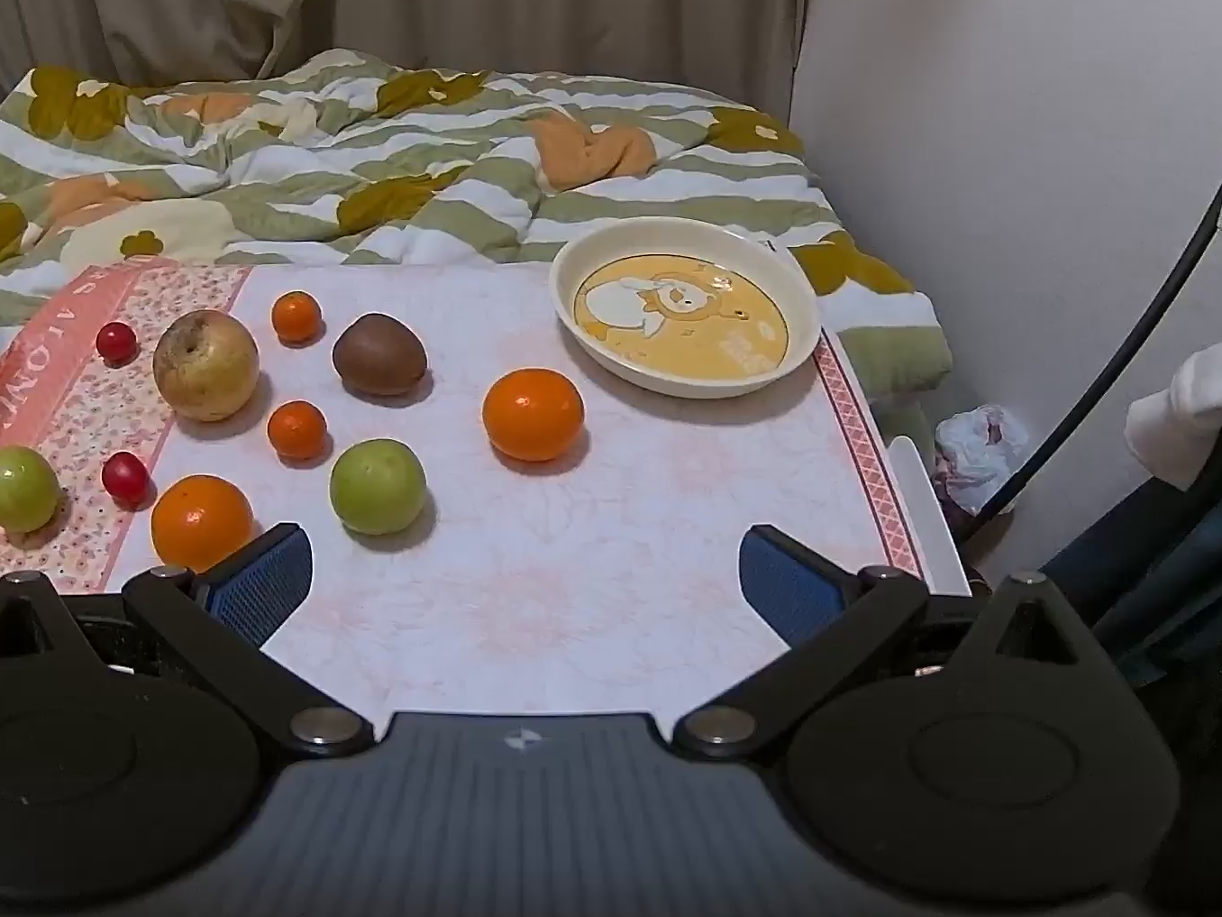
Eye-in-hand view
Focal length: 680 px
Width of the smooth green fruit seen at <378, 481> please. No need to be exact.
5cm

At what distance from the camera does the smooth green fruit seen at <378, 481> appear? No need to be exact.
34cm

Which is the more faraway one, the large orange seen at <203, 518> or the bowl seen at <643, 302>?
the bowl

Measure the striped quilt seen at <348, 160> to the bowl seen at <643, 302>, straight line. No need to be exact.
76cm

